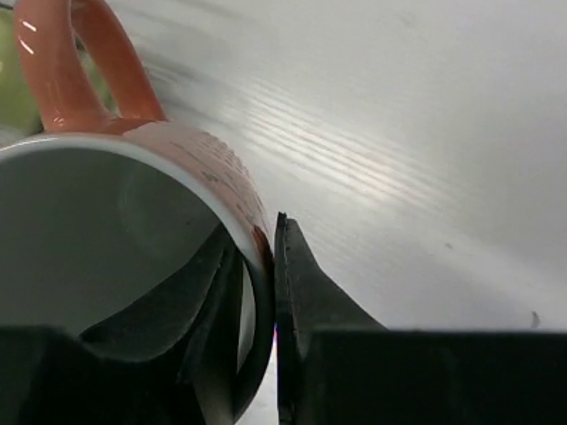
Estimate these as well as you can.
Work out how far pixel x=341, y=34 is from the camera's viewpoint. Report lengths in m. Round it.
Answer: Depth: 0.37 m.
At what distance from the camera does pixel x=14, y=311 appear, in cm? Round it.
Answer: Approximately 15 cm.
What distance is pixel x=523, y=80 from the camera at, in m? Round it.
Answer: Estimated at 0.32 m.
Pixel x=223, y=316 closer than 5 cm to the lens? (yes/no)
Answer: no
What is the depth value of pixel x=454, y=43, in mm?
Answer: About 339 mm.
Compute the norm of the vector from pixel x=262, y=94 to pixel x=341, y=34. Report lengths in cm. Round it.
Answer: It's about 7 cm.
